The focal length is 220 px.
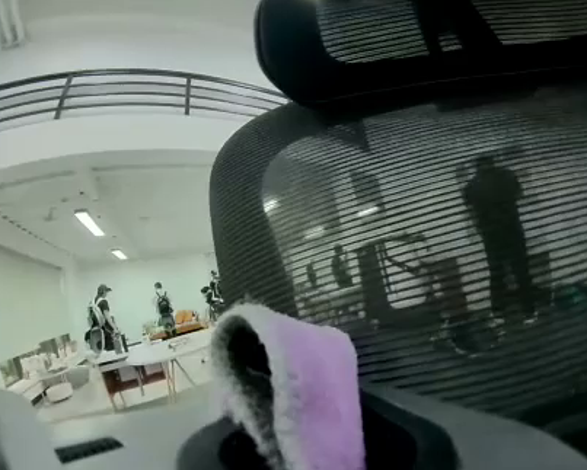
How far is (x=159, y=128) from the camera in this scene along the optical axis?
80.83 inches

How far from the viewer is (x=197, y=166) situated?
2.967 metres

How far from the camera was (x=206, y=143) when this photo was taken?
2.287m

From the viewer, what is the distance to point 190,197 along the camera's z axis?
3.686m

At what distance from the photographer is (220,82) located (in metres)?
2.718

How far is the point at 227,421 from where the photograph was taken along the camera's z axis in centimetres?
7.0

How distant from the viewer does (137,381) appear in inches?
63.71

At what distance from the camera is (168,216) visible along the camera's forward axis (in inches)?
160.96

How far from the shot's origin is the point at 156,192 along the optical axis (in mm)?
3269
